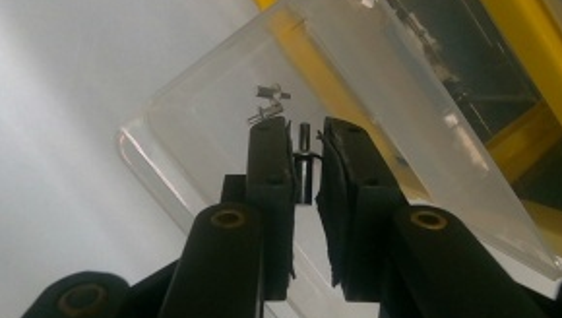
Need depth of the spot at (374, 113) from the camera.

19.9 centimetres.

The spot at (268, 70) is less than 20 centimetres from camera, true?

No.

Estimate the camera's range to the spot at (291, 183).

8.3 centimetres.

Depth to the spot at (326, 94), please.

29.8 centimetres.

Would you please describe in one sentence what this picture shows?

A black two-jawed gripper is positioned over a clear plastic container with small metal pieces in view, with a pale surface on the left and yellow structures on the right.

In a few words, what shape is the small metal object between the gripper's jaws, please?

A thin, stepped cylinder

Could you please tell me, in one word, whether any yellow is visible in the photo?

Yes

